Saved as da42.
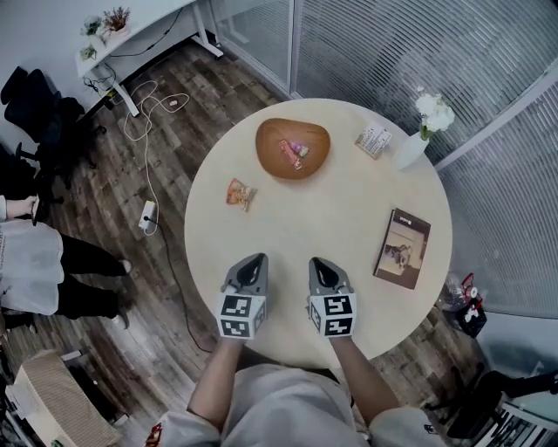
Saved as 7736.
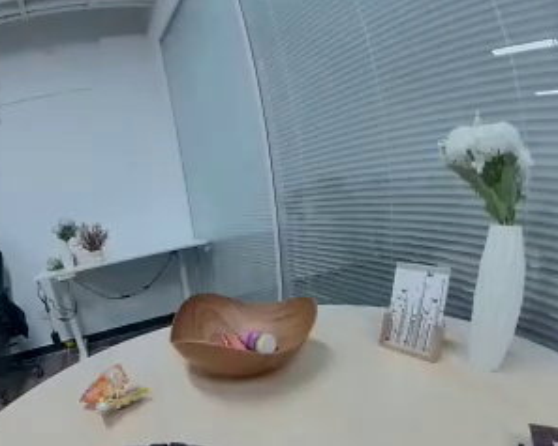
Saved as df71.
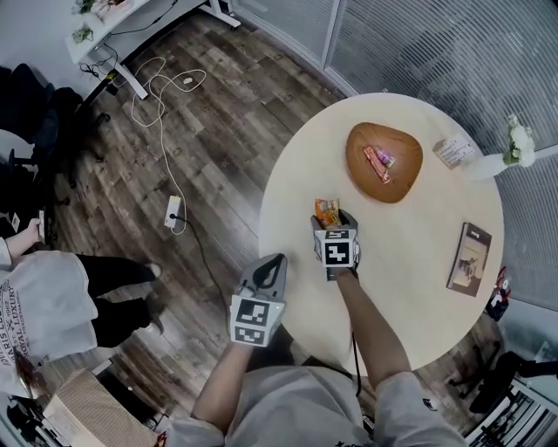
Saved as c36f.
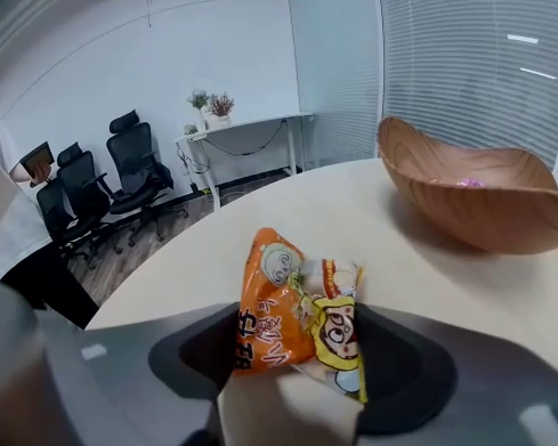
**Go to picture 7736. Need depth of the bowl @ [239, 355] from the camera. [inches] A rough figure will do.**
12 in

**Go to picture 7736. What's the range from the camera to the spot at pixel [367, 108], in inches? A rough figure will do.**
35 in

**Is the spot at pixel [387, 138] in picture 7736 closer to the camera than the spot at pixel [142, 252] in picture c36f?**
yes

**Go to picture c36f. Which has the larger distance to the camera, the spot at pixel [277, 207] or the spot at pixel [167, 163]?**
the spot at pixel [167, 163]

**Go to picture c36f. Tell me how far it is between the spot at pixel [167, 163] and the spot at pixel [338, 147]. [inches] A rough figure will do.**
67 in

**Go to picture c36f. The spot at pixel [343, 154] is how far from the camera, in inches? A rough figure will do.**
47 in

